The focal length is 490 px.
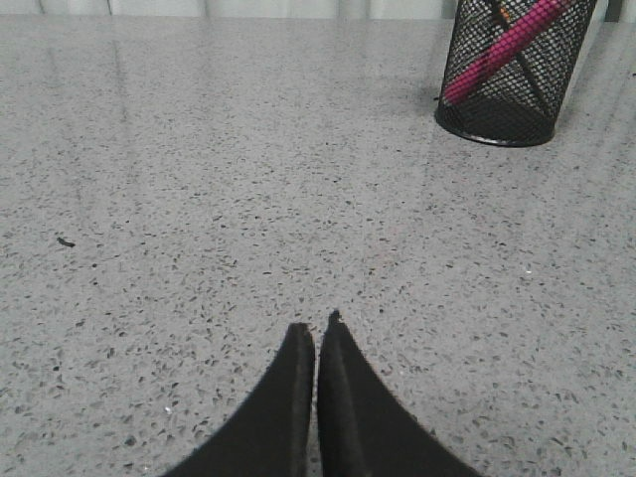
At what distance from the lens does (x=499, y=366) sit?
6.77 inches

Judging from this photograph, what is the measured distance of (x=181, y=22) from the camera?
55.4 centimetres

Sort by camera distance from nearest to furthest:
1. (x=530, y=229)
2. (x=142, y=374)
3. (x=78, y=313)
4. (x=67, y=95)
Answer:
(x=142, y=374), (x=78, y=313), (x=530, y=229), (x=67, y=95)

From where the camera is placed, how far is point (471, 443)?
0.15 m

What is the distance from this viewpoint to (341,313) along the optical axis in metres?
0.19

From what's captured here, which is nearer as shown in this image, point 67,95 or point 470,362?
point 470,362

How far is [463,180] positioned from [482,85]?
0.232 ft

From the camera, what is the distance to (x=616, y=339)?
184mm

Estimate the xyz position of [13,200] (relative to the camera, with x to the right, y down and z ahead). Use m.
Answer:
(-0.151, -0.009, 0.245)

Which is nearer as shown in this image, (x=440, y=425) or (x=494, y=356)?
(x=440, y=425)

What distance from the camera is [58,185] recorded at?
0.847 ft

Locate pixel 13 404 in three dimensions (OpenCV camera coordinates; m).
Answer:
(-0.094, 0.057, 0.152)

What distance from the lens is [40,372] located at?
16.3 cm

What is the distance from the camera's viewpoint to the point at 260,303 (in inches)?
7.57

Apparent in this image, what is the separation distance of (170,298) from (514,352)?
0.13 m

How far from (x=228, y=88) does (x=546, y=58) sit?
0.748ft

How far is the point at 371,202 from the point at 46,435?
0.17m

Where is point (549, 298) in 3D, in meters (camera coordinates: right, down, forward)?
(0.094, 0.033, 0.202)

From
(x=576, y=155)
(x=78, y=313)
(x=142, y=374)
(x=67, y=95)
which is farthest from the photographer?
(x=67, y=95)

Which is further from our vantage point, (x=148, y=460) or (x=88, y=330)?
(x=88, y=330)

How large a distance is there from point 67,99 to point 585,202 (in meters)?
0.34

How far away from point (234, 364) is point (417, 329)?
69 millimetres

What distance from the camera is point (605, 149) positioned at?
0.32 m
